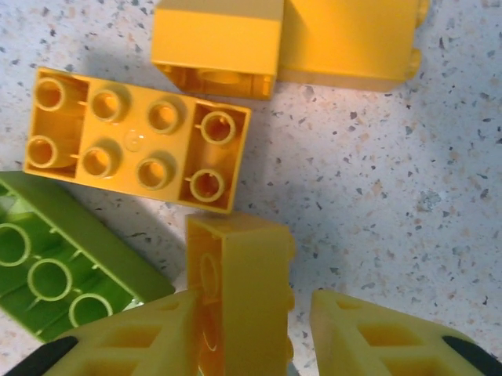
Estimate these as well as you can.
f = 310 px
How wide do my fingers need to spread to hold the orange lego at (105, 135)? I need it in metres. 0.031
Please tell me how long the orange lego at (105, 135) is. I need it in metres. 0.062
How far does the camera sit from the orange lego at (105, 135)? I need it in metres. 0.088
